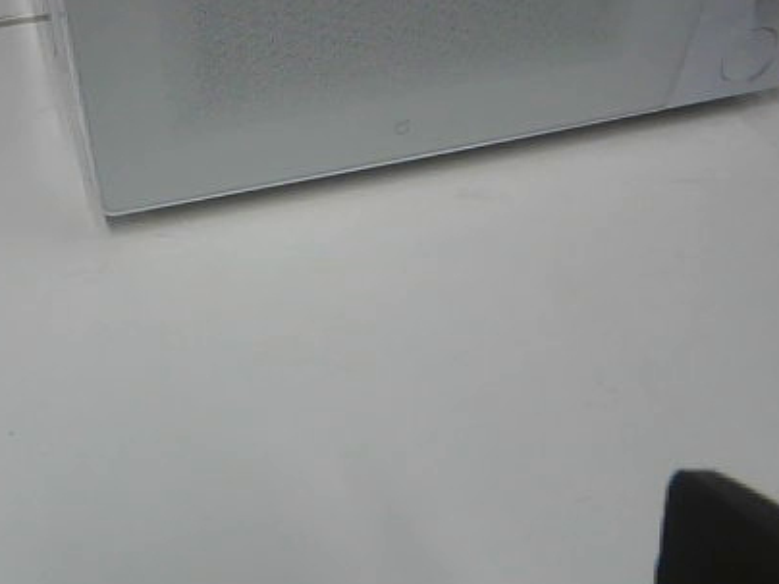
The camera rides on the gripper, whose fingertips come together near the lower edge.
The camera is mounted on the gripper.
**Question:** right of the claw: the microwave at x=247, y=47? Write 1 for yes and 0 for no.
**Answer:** 0

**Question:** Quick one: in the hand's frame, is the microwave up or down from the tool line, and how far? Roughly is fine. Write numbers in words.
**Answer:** Up by thirty-four millimetres.

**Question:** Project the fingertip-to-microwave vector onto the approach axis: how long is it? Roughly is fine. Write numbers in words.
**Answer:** Three hundred eighty-one millimetres.

